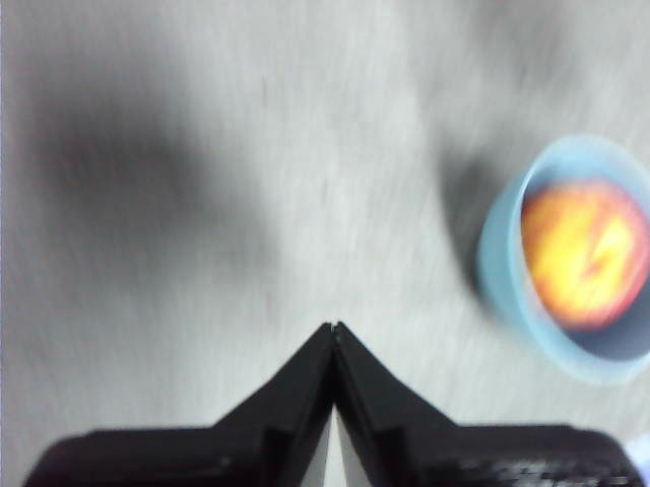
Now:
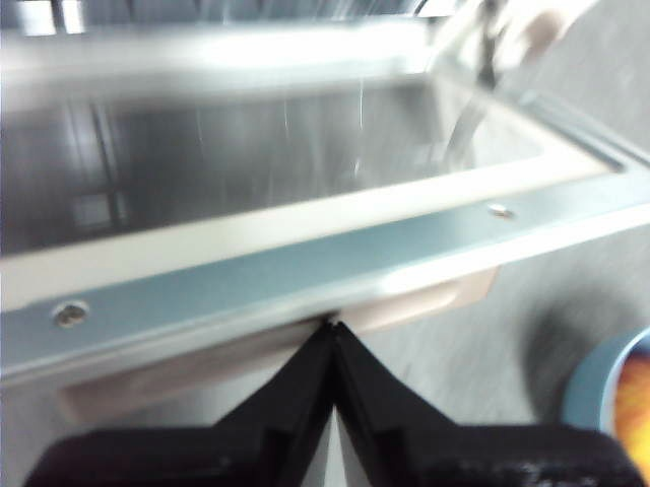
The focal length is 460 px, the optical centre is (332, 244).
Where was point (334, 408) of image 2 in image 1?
on the gripper
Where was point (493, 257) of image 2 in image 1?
out of view
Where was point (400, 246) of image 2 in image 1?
out of view
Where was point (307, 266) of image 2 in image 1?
out of view
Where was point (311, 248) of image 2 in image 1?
out of view
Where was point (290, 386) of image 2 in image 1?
on the gripper
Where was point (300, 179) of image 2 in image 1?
out of view
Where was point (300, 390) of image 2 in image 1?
on the gripper
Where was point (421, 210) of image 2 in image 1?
out of view
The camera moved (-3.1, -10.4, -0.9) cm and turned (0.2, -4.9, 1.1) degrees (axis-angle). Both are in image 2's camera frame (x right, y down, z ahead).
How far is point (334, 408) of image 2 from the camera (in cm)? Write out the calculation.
In image 1: it moves with the camera, so can't triangulate
Estimated depth ≈ 11.9 cm
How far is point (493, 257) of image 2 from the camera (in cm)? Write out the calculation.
In image 1: out of view, so can't triangulate
Estimated depth ≈ 14.3 cm
